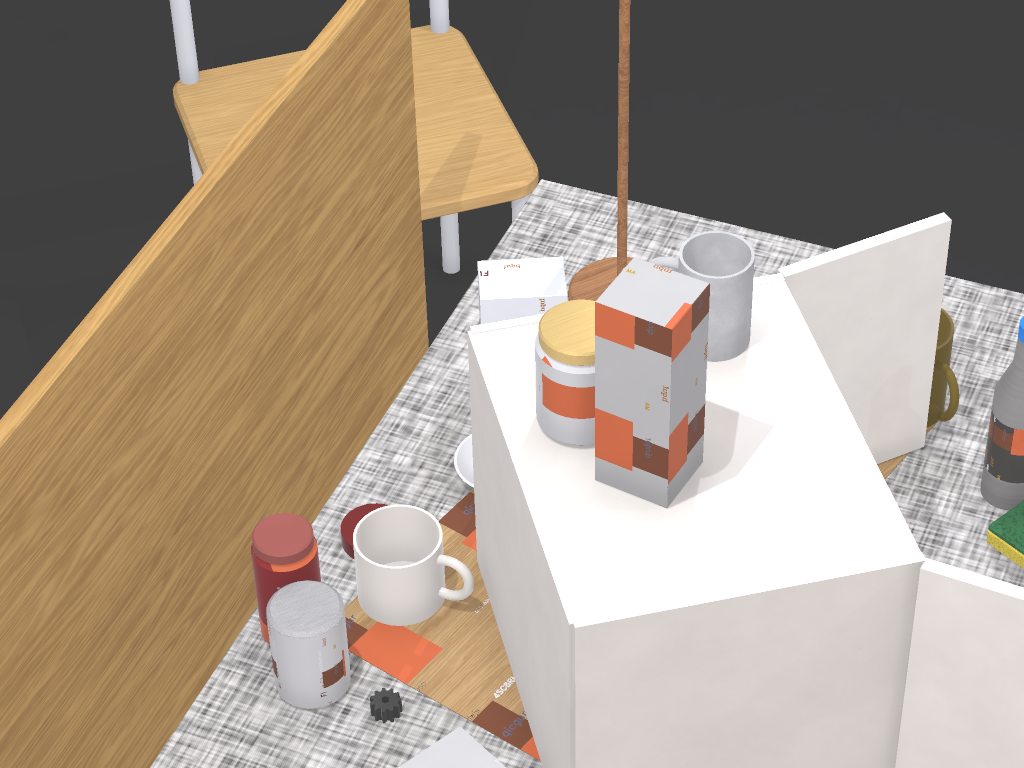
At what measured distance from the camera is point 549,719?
229.5 centimetres

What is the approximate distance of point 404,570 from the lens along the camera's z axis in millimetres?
2472

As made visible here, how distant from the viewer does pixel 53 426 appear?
2412mm

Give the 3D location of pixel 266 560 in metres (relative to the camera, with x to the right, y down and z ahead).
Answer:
(-0.235, 0.169, 2.418)

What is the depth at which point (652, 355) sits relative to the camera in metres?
2.091

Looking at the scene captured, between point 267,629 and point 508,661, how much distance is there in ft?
0.785

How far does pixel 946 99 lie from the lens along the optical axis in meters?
4.369

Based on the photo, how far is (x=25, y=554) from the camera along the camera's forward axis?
2.423m

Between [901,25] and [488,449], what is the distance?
2386mm

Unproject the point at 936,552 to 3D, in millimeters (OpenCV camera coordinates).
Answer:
(434, 172, 2586)

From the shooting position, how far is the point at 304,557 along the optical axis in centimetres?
242.3

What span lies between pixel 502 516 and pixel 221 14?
2.441 m

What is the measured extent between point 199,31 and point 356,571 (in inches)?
88.63

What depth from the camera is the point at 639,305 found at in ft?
6.833

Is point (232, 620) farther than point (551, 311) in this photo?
Yes
